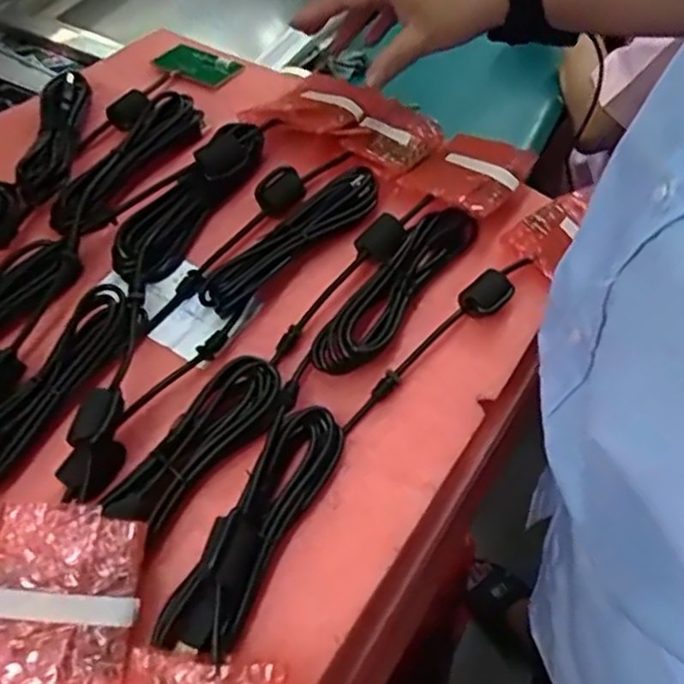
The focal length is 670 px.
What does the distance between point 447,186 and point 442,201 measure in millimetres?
12

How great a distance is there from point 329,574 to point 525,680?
35.50 inches

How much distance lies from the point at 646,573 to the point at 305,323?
0.746 feet

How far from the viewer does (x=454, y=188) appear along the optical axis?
0.469 m

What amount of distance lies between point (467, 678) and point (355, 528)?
87.0cm

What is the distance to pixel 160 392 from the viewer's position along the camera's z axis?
38.5 centimetres

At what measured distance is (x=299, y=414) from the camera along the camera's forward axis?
1.212 feet

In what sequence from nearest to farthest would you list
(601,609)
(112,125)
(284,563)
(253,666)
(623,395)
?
(623,395) → (253,666) → (284,563) → (601,609) → (112,125)

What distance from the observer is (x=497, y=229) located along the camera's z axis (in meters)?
0.485

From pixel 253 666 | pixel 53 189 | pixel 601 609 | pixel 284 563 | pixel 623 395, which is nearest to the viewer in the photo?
pixel 623 395

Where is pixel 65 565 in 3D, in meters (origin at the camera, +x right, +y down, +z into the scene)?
(-0.127, 0.102, 0.309)

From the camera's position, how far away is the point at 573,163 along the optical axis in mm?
1133

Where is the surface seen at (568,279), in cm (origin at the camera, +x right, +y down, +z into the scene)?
(10.6, -3.0, 31.7)

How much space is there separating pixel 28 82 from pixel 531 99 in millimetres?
660

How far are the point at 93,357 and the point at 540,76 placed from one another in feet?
2.585

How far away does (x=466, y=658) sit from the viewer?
109.9 cm

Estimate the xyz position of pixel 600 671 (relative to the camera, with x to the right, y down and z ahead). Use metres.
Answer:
(0.151, 0.192, 0.394)

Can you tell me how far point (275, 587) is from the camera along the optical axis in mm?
336

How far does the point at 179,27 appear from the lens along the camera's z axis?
3.274 feet

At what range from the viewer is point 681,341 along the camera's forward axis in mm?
198

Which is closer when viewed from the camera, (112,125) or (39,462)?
(39,462)

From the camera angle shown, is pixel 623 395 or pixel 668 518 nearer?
pixel 668 518

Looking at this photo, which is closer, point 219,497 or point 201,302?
point 219,497
